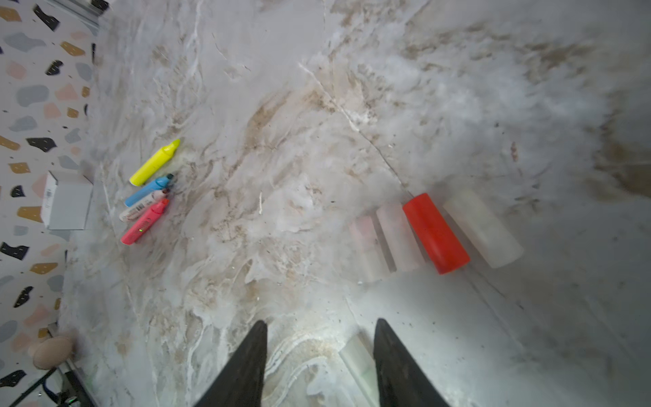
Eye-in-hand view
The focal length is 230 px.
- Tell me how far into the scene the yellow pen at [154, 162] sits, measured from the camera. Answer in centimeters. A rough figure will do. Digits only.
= 30
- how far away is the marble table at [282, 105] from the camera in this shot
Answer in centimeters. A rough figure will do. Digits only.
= 20
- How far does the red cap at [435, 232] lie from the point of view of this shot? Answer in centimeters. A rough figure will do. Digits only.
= 12
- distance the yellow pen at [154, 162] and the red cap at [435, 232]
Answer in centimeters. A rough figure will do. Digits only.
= 34
